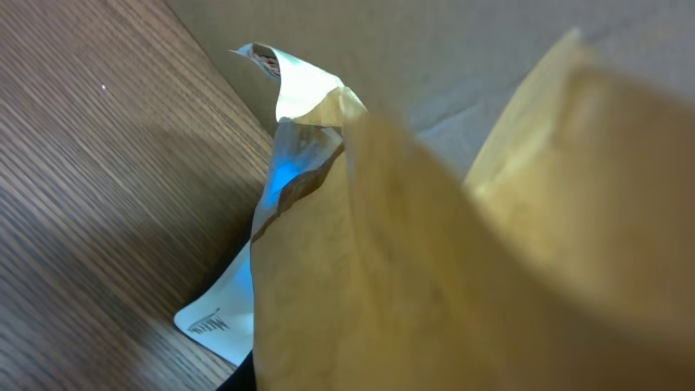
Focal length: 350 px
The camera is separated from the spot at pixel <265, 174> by 28.6 centimetres.
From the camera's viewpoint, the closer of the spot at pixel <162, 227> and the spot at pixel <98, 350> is the spot at pixel <98, 350>.
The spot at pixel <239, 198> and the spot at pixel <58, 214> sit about 10.8 centimetres from each other.
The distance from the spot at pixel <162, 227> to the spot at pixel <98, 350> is 7.4 centimetres.
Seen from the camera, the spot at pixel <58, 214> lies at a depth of 19.2 centimetres.
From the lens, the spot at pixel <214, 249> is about 24.1 centimetres away.
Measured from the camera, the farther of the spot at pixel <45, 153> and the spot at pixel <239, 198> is the spot at pixel <239, 198>.
